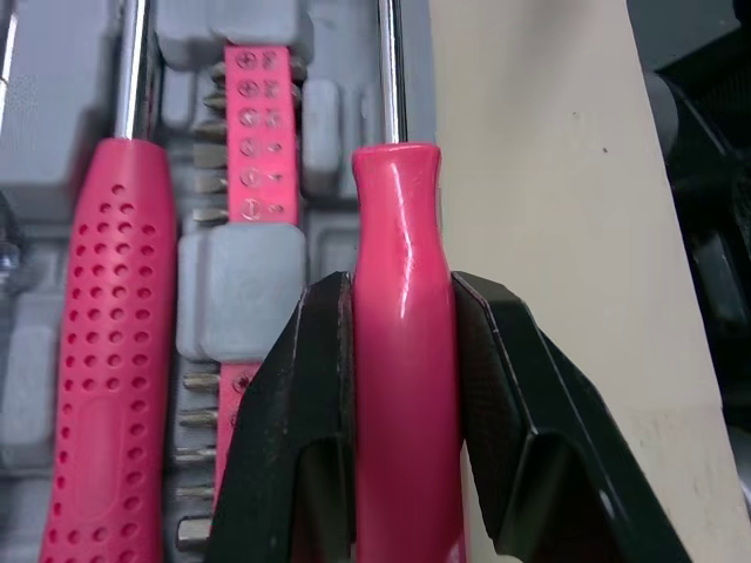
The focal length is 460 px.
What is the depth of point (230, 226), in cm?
9.3
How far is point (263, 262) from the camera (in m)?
0.09
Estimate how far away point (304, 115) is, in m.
0.11
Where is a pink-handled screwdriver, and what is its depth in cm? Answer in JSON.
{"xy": [399, 199], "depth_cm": 9.1}
